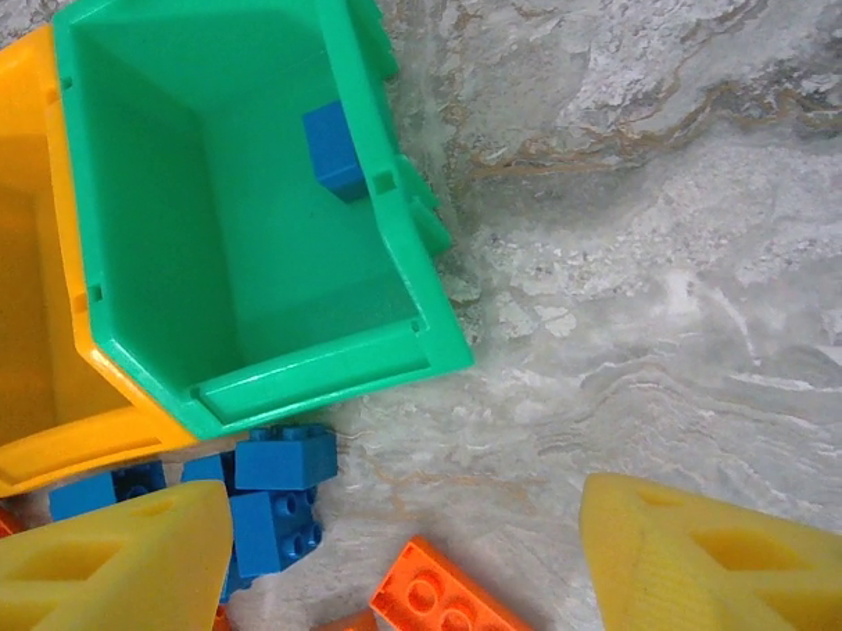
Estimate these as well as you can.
In this gripper-camera view, which is closer to the fingertips: the green container seen at <257, 298> or the orange-red lego seen at <423, 595>?
Answer:
the orange-red lego
Which vertical direction in the image is the orange-red lego seen at <423, 595> from the yellow container seen at <39, 419>? Answer up or down.
Answer:
down
Say left or right: where is the yellow container seen at <39, 419> relative to the gripper in the picture?
Answer:
left
